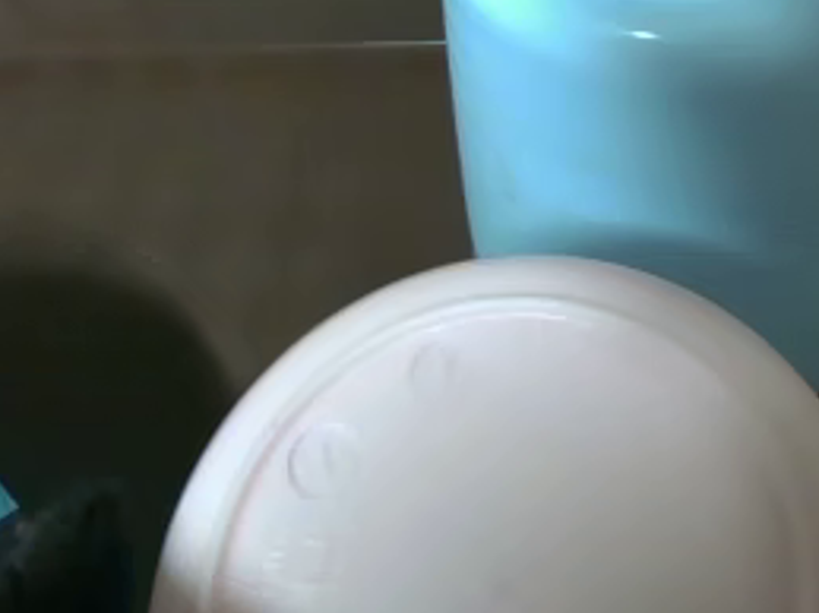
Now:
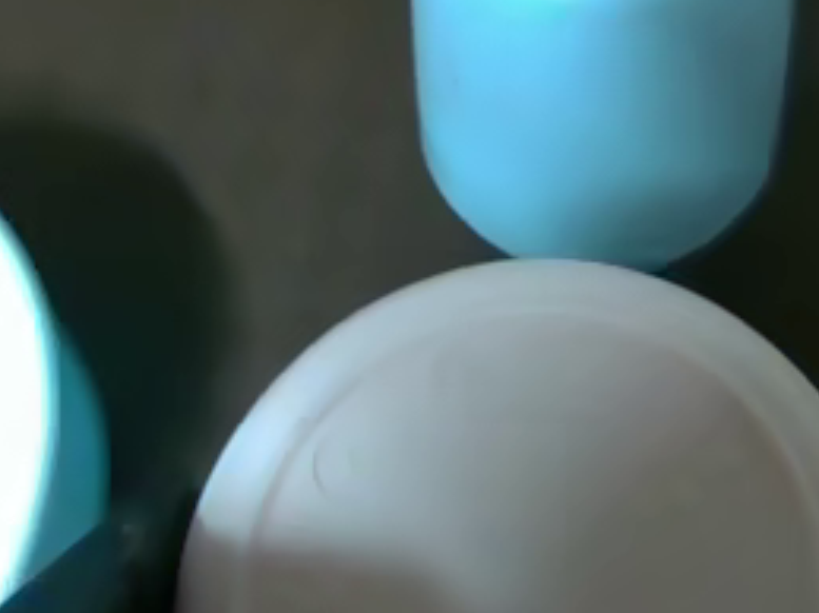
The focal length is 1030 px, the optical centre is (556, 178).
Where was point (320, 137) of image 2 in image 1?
[351, 269]
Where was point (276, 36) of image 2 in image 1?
[296, 152]
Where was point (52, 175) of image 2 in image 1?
[37, 334]
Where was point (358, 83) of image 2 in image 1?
[394, 201]
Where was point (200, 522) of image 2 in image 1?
on the gripper
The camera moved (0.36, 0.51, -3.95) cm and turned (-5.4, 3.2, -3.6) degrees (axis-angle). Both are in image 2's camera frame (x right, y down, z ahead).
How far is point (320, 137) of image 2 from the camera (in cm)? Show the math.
Match in image 1: (351, 269)
Lens distortion: small
Without the rotation = (351, 269) rotated by (5.4, -3.2, 3.6) degrees = (289, 157)
Disparity in x = 289 − 320 = -31 px
Pixels from centre = 289 − 556 = -267 px
Depth = (focal length × move right − pixels from centre × move ahead) ÷ disparity = (1030 × 0.36 − (-267) × (-3.95)) ÷ (-31) = (370.8 − 1054.65) ÷ (-31) = -683.85 ÷ (-31) = 22.1 cm
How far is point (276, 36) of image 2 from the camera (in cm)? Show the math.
Match in image 1: (296, 152)
Lens distortion: small
Without the rotation = (296, 152) rotated by (5.4, -3.2, 3.6) degrees = (237, 35)
Disparity in x = 237 − 276 = -39 px
Pixels from centre = 237 − 556 = -319 px
Depth = (focal length × move right − pixels from centre × move ahead) ÷ disparity = (1030 × 0.36 − (-319) × (-3.95)) ÷ (-39) = (370.8 − 1260.05) ÷ (-39) = -889.25 ÷ (-39) = 22.8 cm
